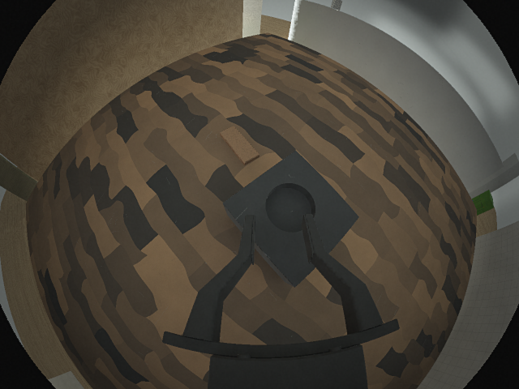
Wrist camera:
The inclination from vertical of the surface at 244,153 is 89°.
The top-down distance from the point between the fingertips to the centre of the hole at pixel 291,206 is 2 cm.
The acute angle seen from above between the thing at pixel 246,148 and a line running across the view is 54°.
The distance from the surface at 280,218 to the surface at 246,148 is 9 cm.
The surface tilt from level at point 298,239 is 0°.
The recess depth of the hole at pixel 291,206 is 1 cm.
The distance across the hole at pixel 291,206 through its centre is 4 cm.
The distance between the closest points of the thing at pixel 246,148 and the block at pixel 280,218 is 3 cm.
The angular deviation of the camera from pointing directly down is 22°.
